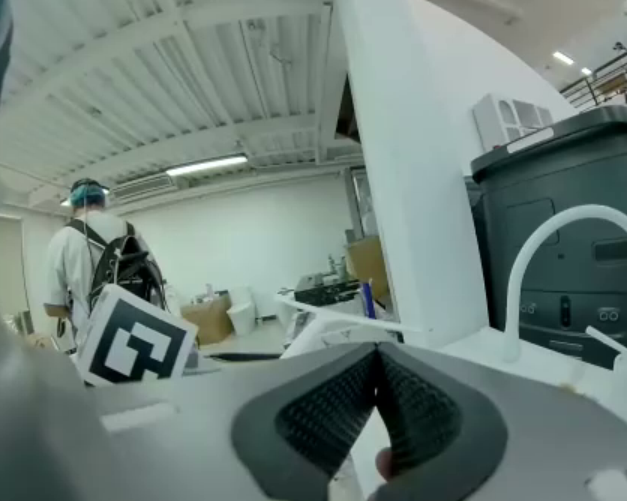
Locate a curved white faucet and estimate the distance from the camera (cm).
[587, 212], 12.8cm
